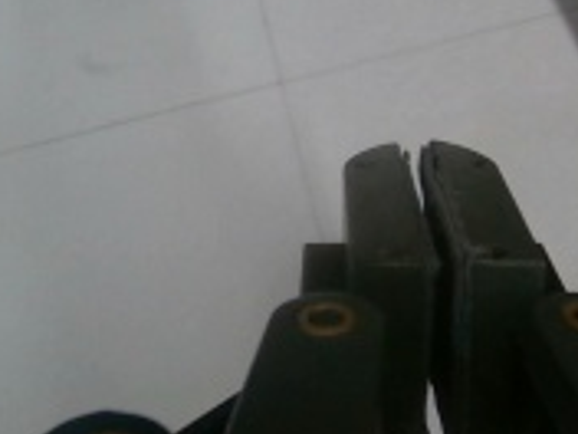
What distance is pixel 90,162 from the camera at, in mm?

183 mm

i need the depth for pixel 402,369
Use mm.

78 mm

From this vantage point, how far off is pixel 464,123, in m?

0.17 m

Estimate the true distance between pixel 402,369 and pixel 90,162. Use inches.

5 in

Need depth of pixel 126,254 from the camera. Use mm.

173 mm

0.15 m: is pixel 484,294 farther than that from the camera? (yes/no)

no

